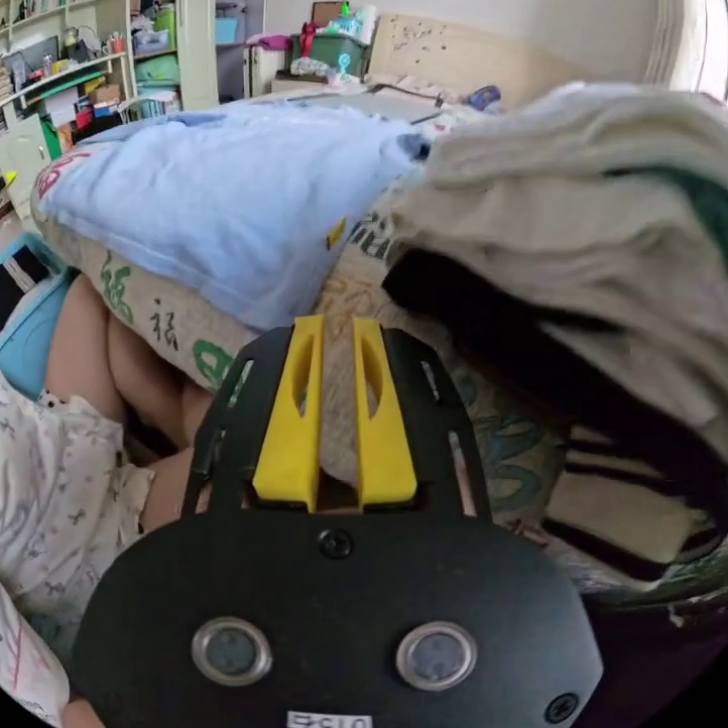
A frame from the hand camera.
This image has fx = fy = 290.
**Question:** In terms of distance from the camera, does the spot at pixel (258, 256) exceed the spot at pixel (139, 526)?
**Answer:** no

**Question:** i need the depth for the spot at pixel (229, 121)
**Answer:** 52.9 centimetres

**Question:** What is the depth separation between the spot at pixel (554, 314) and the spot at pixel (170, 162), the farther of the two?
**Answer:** 20.7 centimetres

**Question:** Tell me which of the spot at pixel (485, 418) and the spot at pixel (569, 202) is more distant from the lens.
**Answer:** the spot at pixel (485, 418)

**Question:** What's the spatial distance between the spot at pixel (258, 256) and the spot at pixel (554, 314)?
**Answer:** 28.1 centimetres

